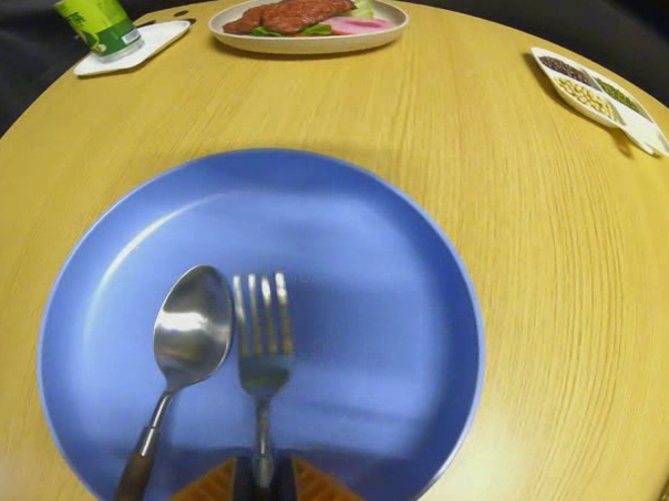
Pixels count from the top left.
Give an estimate of the distance between the fork at (263, 336) and the round wooden table at (548, 275). [cm] Just the number.
Answer: 16.2
What's the camera's distance to the fork at (263, 336), in cm? Just the number.
Answer: 16.1
Is the spoon at (188, 336) or is the blue plate at (349, 241) the farther one from the camera?
Answer: blue plate
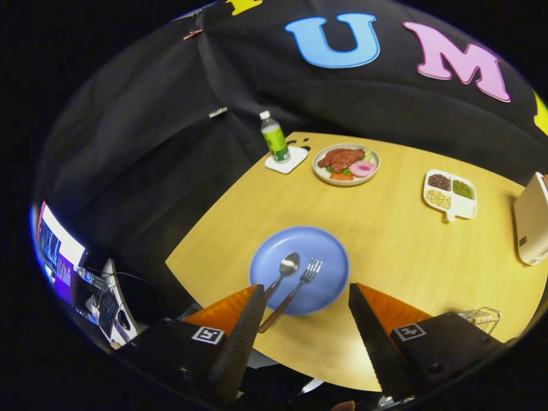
Give an estimate of the distance between the green label at (275, 136) and the dark brown handle at (270, 290). [cm] Just the number.
Answer: 51.3
What's the camera's distance to the dark brown handle at (270, 290), in cm? Just the number.
Answer: 33.6
Is the point at (395, 100) or is the point at (450, 262) the farther one from the camera?
Answer: point at (395, 100)
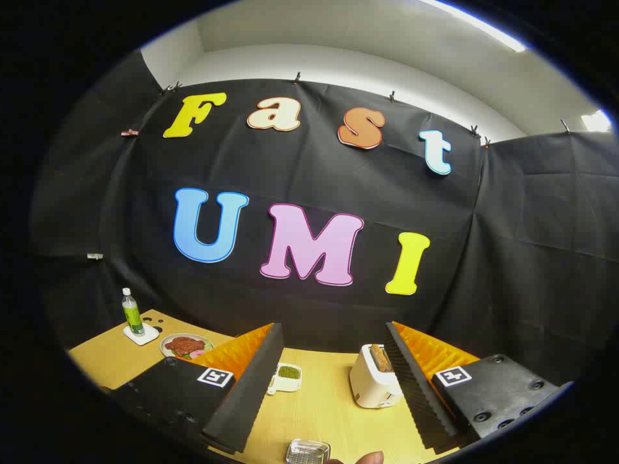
Give an estimate of the distance between the toaster at (373, 384) and the point at (477, 281). [cm] Just the number.
Answer: 74.2
What's the camera's distance to the toaster at (373, 384), in cm? Just the number.
Answer: 32.4
Is the point at (280, 183) or is the small dish at (287, 377) the farther one from the camera?
Answer: point at (280, 183)
